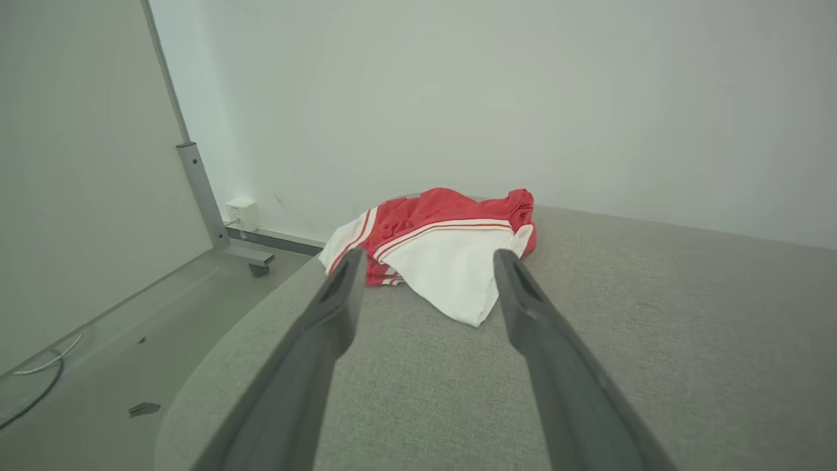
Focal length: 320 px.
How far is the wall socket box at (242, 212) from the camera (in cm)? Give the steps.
Real size ≈ 10.6 cm
Edges: (239, 198), (248, 231)
Apparent size = √((248 - 239)² + (231 - 198)²) = 34 px
Depth = focal length · real size / apparent size = 320 · 10.6 / 34 = 99.8 cm
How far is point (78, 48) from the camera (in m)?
0.556
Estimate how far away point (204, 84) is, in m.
0.830
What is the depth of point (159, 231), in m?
0.753
